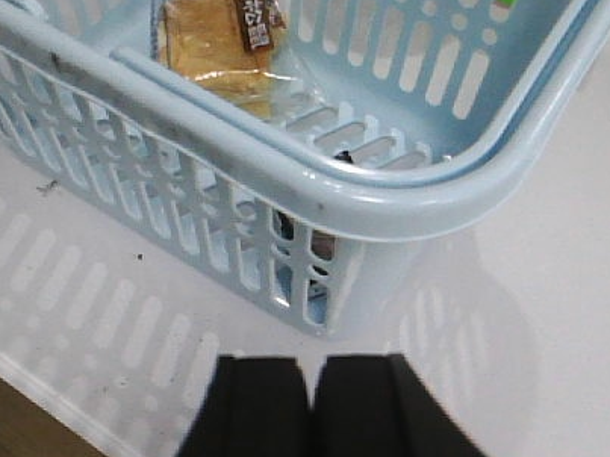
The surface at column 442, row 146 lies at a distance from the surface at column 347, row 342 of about 0.148m.
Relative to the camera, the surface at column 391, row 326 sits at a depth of 0.414m.
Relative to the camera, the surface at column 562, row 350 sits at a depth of 0.414m.
